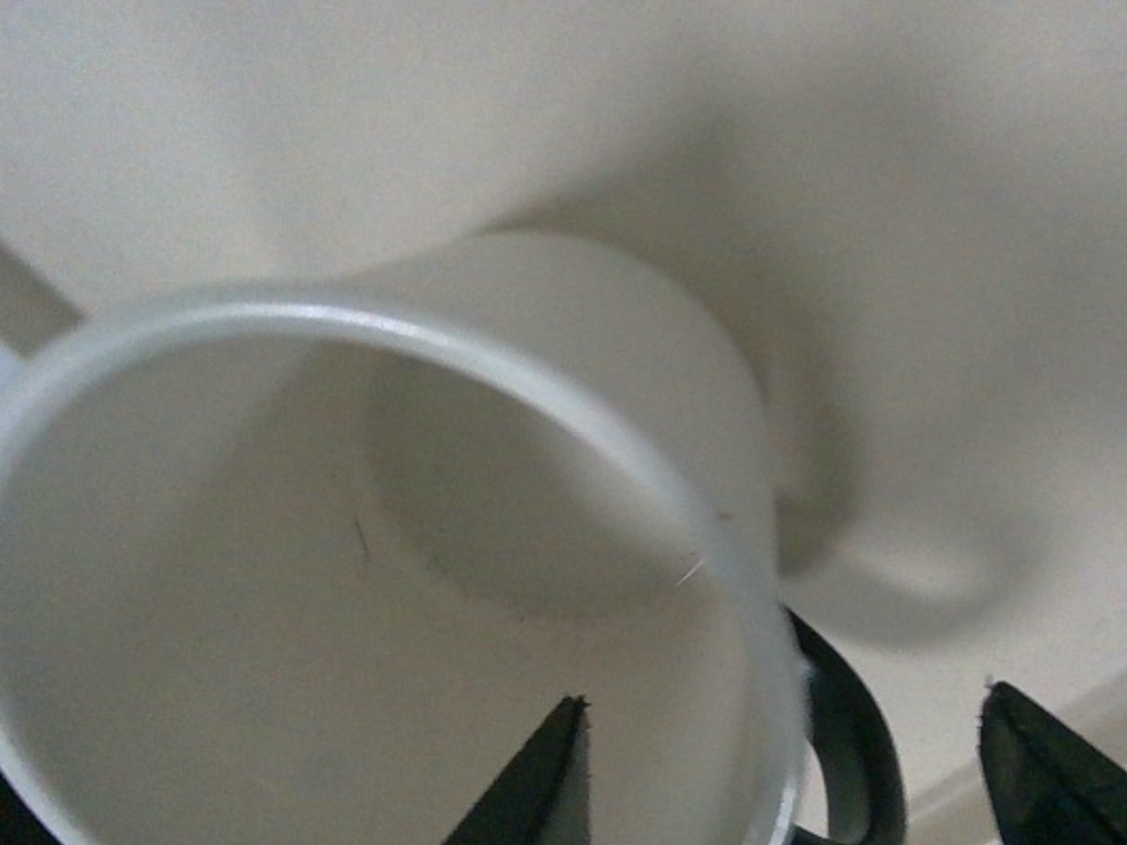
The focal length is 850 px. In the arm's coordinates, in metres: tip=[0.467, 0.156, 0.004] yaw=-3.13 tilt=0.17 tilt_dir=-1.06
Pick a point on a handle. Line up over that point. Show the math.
Handle: at (852, 790)
Spot straight below the gripper: (745, 707)
Offset right in the picture ~ 0.017 m
Offset up in the picture ~ -0.024 m
Picture right, in the arm's axes = (cos(yaw), sin(yaw)) = (cos(-3.13), sin(-3.13)) = (-1.000, -0.012)
Picture up, in the arm's axes = (-sin(yaw), cos(yaw)) = (0.012, -1.000)
Move = offset right * picture right + offset up * picture up = 0.017 * (-1.000, -0.012) + (-0.024) * (0.012, -1.000) = (-0.017, 0.024) m
Target = tip + move = (0.467, 0.156) + (-0.017, 0.024) = (0.450, 0.180) m
Length of the move = sqrt((-0.017)**2 + 0.024**2) = 0.029 m
Lined up before the move (within 0.02 m)? 0.029 >= 0.02, so no
